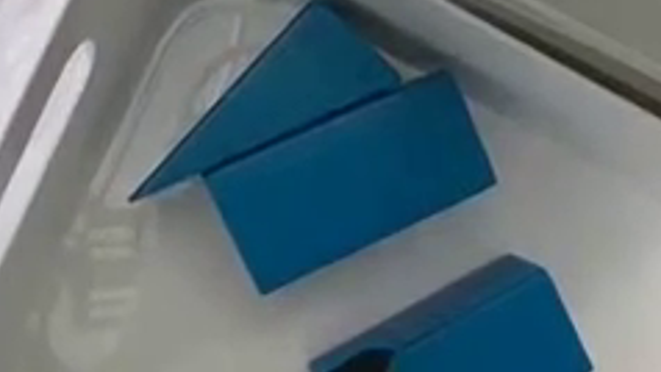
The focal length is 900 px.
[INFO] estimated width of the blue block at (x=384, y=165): 1.1 in
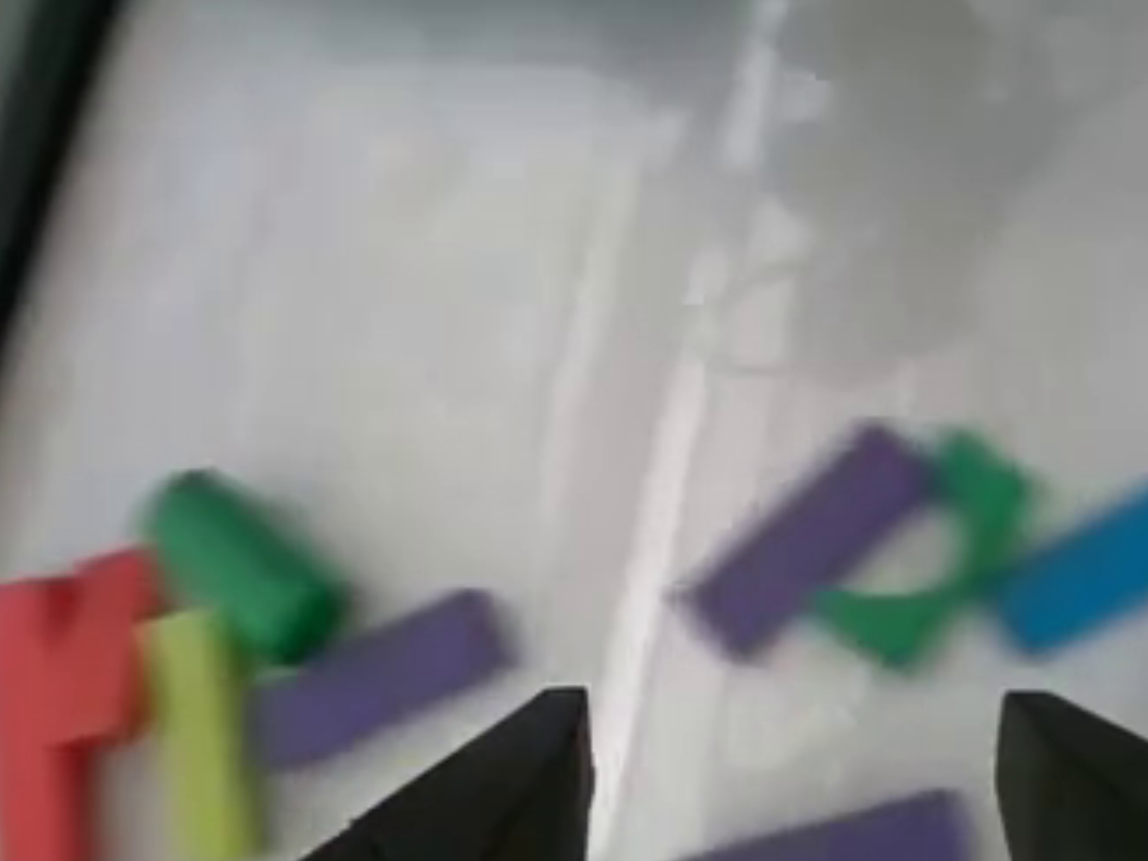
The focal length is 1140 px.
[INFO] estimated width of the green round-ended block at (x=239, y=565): 1.2 in
